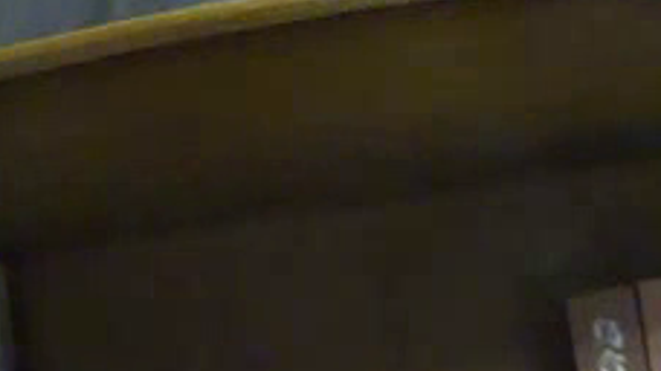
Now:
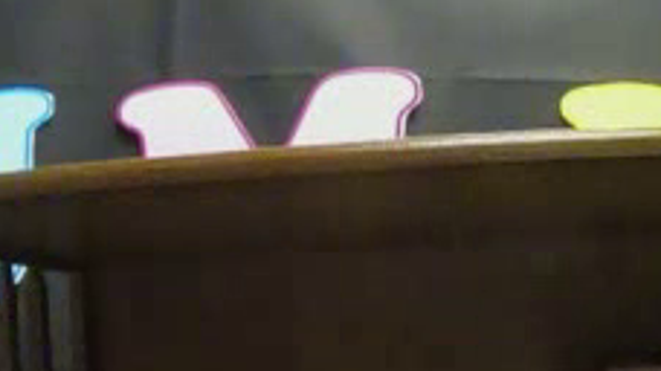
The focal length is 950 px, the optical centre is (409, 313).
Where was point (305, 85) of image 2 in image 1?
hidden
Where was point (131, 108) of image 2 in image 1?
hidden
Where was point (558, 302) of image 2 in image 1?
[519, 251]
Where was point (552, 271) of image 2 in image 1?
[509, 217]
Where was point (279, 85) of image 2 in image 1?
hidden
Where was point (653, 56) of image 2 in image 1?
hidden
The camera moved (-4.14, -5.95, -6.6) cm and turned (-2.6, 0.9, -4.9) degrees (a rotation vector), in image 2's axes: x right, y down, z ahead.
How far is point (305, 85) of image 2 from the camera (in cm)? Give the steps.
In image 1: hidden, so can't triangulate
Depth ≈ 100.5 cm
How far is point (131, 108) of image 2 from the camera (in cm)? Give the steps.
In image 1: hidden, so can't triangulate
Depth ≈ 99.5 cm
